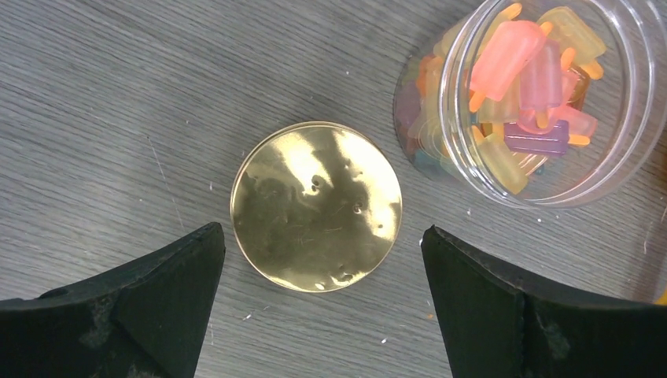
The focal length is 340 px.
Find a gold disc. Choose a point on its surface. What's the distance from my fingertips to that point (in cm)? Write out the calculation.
Where the fingertips would meet: pixel (322, 234), depth ≈ 14.9 cm
Gold disc: pixel (315, 206), depth ≈ 16.2 cm
Ahead = object depth - fingertip depth = 16.2 - 14.9 = 1.3 cm
Right of the fingertips ≈ -0.3 cm
Down from the fingertips ≈ -1.2 cm
Distance = sqrt(ahead^2 + right^2 + down^2) = sqrt(1.3^2 + (-0.3)^2 + (-1.2)^2) = 1.8 cm
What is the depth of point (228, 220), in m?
0.168
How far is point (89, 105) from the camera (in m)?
0.150
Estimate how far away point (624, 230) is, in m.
0.204
